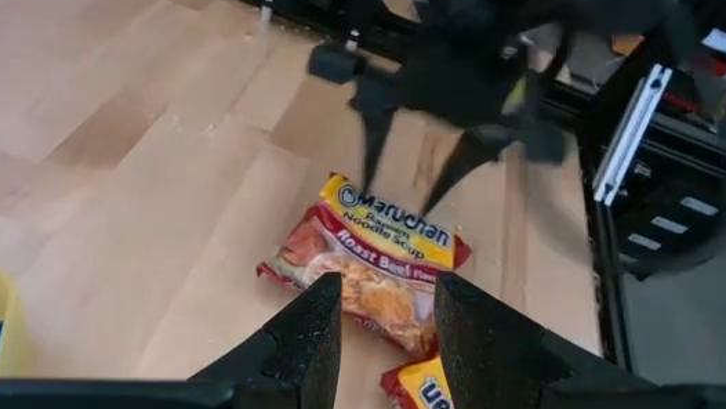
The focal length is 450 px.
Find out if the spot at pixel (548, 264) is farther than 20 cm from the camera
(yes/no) yes
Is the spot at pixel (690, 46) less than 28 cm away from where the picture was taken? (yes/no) no
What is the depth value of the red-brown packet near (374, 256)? 32.8 cm
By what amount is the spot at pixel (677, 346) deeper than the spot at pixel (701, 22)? 94.3 cm
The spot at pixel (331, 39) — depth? 53.9 cm
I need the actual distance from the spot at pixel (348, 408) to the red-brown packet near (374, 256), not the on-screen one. 10.4 cm
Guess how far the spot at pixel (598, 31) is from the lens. 22.2 cm
